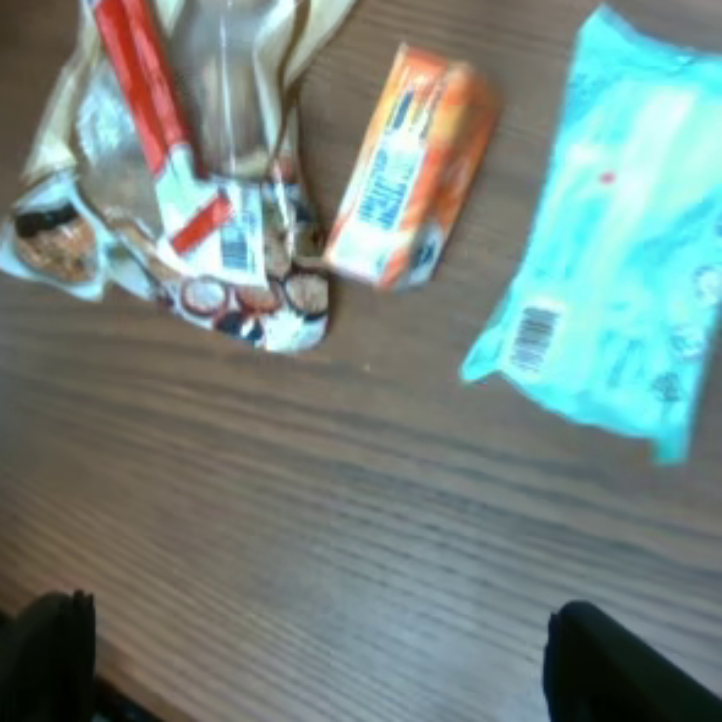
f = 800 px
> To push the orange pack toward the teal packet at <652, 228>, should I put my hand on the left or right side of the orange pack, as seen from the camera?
Left
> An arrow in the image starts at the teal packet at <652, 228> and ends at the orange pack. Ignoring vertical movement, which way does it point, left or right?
Left
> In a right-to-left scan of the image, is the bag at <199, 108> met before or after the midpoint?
After
